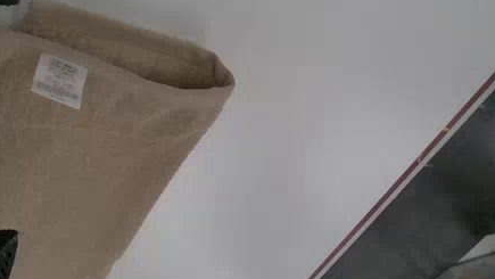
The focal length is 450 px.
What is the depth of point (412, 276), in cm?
519.6
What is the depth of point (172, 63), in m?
0.291
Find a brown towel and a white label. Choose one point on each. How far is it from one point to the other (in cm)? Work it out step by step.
Brown towel: at (58, 172), depth ~ 30.2 cm
White label: at (58, 80), depth ~ 26.0 cm
Difference across the image ~ 6.0 cm
Depth difference = 30.2 - 26.0 = 4.2 cm
Distance = sqrt(difference across the image**2 + depth difference**2) = sqrt(6.0**2 + 4.2**2) = 7.3 cm
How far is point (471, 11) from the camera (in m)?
0.440
